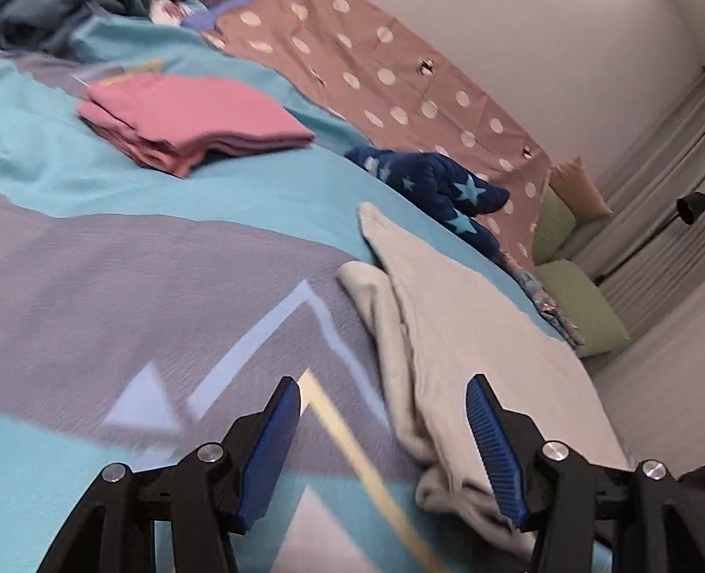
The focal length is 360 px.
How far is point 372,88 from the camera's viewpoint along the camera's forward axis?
3.387 feet

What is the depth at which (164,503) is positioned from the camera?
0.206 ft

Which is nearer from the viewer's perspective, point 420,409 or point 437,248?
point 420,409

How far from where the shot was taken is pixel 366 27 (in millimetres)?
1026

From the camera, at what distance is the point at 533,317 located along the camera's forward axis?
519 millimetres

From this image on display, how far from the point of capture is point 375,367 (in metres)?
0.192

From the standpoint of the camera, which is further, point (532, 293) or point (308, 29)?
point (308, 29)

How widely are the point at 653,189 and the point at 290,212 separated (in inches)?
76.55

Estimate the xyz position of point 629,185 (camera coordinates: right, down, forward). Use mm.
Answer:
(1492, -567, 1449)

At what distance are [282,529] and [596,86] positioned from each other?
6.676ft

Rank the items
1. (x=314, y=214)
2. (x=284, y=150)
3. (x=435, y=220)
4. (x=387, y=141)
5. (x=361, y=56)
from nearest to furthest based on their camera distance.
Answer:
(x=314, y=214) → (x=284, y=150) → (x=435, y=220) → (x=387, y=141) → (x=361, y=56)

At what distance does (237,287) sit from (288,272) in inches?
1.42

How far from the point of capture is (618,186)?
4.981 feet

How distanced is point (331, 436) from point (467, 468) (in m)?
0.060

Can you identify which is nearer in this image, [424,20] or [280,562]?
[280,562]

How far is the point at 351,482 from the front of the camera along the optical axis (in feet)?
0.429

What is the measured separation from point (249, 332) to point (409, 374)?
86mm

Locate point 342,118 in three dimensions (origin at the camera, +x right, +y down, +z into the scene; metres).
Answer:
(-0.030, -0.399, 0.781)

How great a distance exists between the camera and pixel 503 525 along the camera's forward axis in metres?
0.103

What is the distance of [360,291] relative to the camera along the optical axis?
222 mm

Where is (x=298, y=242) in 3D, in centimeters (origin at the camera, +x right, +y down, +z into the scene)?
(-3.7, -3.1, 24.4)

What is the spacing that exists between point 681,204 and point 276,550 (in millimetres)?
1739

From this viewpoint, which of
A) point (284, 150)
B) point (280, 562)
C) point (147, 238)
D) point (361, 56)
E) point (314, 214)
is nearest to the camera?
point (280, 562)
